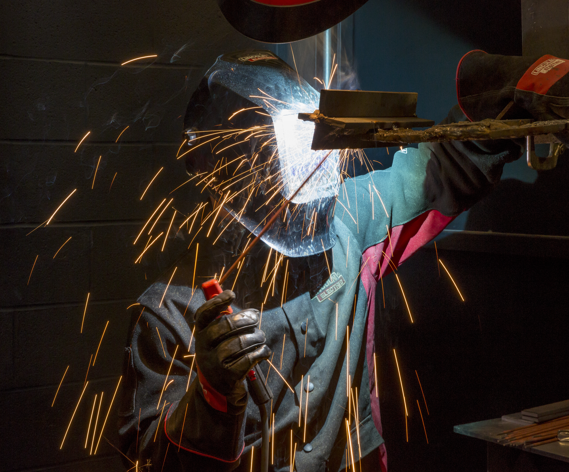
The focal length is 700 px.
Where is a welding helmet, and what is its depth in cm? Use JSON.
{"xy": [262, 150], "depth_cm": 117.9}
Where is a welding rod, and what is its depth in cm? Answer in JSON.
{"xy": [271, 221], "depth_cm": 102.6}
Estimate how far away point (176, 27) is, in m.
1.51
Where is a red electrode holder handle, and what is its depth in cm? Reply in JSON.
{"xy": [252, 374], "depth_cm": 101.0}
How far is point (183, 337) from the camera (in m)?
1.14
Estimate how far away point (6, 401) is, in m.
1.45
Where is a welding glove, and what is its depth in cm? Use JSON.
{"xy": [227, 350], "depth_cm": 97.5}
